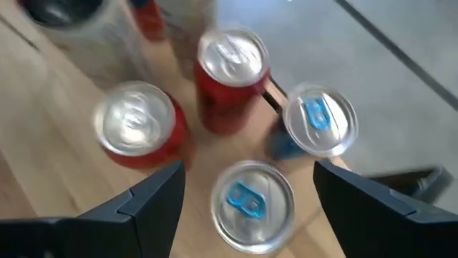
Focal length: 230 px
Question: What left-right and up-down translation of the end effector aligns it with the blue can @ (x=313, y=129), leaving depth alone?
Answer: right: 0.043 meters, up: 0.001 meters

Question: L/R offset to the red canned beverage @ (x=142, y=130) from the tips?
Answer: left: 0.073 meters

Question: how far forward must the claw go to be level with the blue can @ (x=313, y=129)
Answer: ~0.050 meters

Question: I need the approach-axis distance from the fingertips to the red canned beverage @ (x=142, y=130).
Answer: ~0.054 meters

